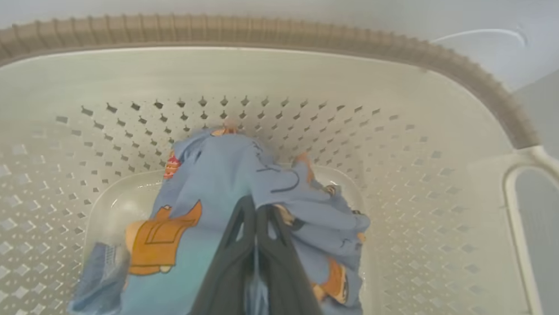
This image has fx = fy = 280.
Depth-wise, the basket at (242,69) or the surface at (412,111): which comes first?
1) the basket at (242,69) 2) the surface at (412,111)
1

Distance of the surface at (102,202) from the lens?
1) 8.1 inches 2) 17.3 inches 3) 3.8 inches 4) 1.8 inches
1

What's the camera's distance to the surface at (333,87)?
1) 12.6 inches 2) 3.4 inches 3) 6.5 inches 4) 1.7 inches
3

Looking at this photo, what's the depth of the surface at (131,101)?
1) 2.6 inches 2) 3.9 inches 3) 6.0 inches 4) 9.1 inches
3

Between the basket at (242,69) and the surface at (161,132), how far is it?
1) 5.7 inches 2) 2.9 inches 3) 22.0 inches 4) 11.2 inches
2

I want to know how far the surface at (161,132) is from the camera.
1) 7.0 inches 2) 14.3 inches
1

